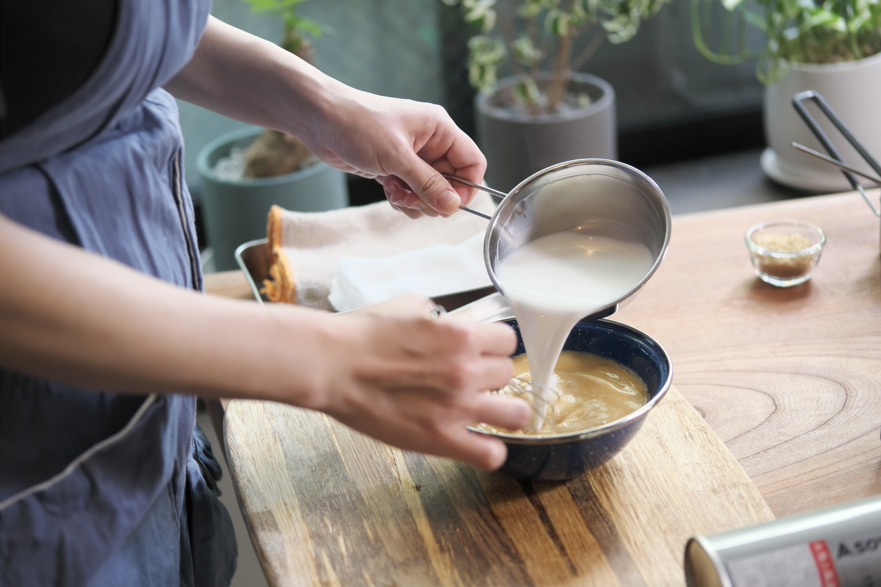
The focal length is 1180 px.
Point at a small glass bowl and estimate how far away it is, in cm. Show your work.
Pixel: (779, 255)
Endpoints: (750, 253), (822, 249)
Size in the image = √((822 − 750)² + (253 − 249)²) = 72 px
Actual size ≈ 6.5 cm
Depth = focal length × actual size / size in the image = 1180 × 6.5 / 72 = 106.5 cm
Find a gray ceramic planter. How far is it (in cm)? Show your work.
Pixel: (258, 196)
Endpoints: (204, 209), (345, 181)
Size in the image = √((345 − 204)² + (209 − 181)²) = 144 px
Actual size ≈ 19.2 cm
Depth = focal length × actual size / size in the image = 1180 × 19.2 / 144 = 157.3 cm
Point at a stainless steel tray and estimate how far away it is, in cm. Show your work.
Pixel: (260, 272)
Endpoints: (235, 260), (493, 293)
Size in the image = √((493 − 235)² + (293 − 260)²) = 260 px
Actual size ≈ 25.4 cm
Depth = focal length × actual size / size in the image = 1180 × 25.4 / 260 = 115.3 cm
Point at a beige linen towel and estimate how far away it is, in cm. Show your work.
Pixel: (350, 237)
Endpoints: (271, 263), (493, 209)
Size in the image = √((493 − 271)² + (263 − 209)²) = 228 px
Actual size ≈ 22.4 cm
Depth = focal length × actual size / size in the image = 1180 × 22.4 / 228 = 115.9 cm
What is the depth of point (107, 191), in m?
0.799
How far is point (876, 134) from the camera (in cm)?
163.0
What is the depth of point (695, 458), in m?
0.873
